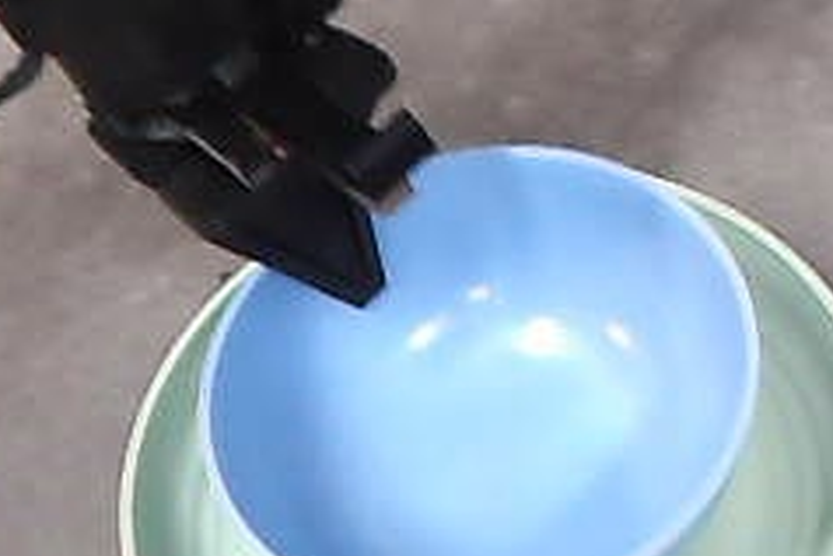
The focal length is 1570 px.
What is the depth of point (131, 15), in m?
0.341
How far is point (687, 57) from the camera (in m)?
0.500
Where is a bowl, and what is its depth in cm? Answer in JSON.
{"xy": [481, 389], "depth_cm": 44.1}
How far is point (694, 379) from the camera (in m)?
0.403
